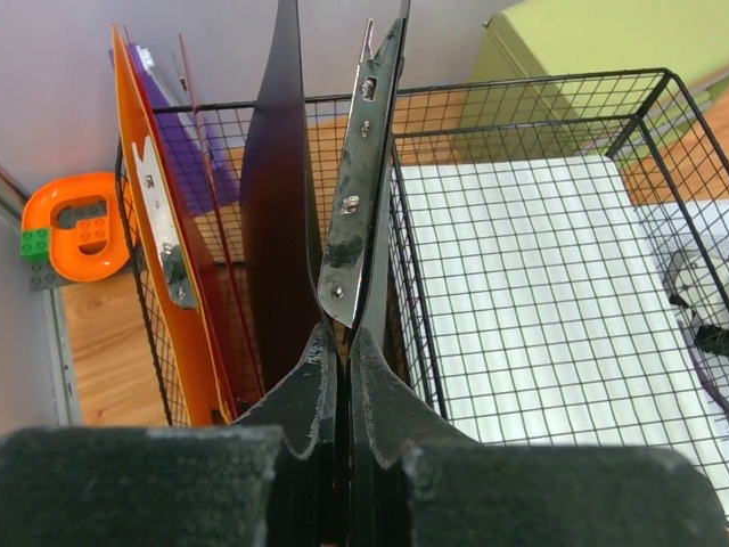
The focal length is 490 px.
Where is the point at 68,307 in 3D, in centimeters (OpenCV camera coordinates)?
(-33.0, 3.8, 53.6)

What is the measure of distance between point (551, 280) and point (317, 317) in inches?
12.19

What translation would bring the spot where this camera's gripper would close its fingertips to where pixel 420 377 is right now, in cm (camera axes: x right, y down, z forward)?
(4.4, 5.3, 19.0)

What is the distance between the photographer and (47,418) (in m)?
0.506

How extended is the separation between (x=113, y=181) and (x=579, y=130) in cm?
50.8

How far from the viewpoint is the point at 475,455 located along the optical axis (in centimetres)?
3.4

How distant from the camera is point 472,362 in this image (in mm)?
352

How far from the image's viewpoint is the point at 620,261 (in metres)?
0.401

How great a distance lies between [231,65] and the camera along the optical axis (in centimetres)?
53.2

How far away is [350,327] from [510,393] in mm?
260

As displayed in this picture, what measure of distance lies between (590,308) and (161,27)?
459 millimetres

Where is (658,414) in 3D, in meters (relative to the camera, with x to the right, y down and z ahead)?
(0.199, 0.096, 0.336)

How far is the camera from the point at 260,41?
52.0 centimetres

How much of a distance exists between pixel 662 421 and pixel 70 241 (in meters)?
0.587

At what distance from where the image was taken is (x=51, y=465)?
3.2cm

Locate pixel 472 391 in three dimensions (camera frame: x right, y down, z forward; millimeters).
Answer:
(74, 81, 341)

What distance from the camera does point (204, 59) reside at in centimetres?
51.4

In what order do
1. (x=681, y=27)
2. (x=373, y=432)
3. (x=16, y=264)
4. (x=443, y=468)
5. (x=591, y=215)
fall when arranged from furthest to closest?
(x=16, y=264) → (x=681, y=27) → (x=591, y=215) → (x=373, y=432) → (x=443, y=468)

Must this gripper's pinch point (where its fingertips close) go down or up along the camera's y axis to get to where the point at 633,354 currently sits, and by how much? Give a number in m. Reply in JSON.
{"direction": "down", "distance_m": 0.040}

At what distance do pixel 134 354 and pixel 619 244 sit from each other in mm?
479

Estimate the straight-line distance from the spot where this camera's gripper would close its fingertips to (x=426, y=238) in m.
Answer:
0.262

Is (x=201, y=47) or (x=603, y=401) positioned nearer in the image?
(x=603, y=401)

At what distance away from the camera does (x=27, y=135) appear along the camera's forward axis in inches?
20.07

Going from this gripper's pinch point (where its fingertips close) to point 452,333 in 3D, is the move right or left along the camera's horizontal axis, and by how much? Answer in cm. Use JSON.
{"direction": "right", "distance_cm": 7.0}

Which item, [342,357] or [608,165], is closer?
[342,357]

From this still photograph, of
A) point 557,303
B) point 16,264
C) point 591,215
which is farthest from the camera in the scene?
point 16,264

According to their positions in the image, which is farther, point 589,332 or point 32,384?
point 32,384
